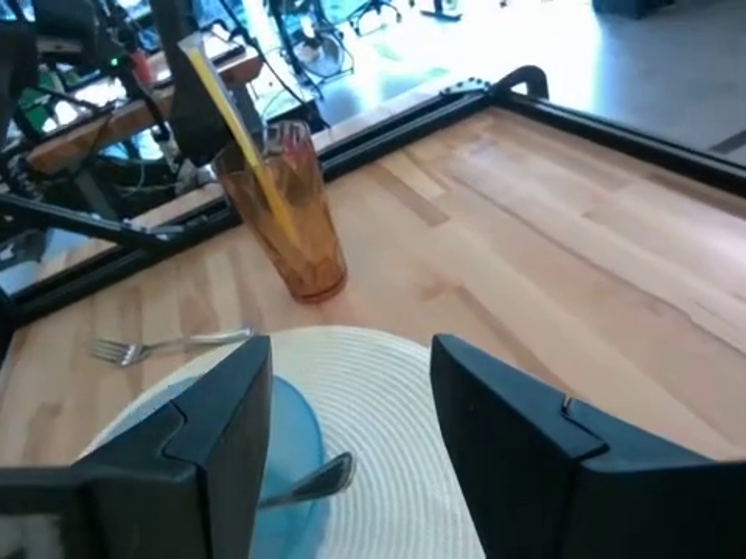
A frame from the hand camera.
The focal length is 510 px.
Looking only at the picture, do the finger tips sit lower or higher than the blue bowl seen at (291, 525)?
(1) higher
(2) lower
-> (1)
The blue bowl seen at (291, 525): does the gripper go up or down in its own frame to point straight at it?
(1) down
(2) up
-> (1)
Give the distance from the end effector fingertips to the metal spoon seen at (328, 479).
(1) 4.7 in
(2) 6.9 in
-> (2)
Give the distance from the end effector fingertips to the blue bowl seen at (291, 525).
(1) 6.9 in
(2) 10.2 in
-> (2)
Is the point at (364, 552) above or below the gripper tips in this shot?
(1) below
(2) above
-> (1)
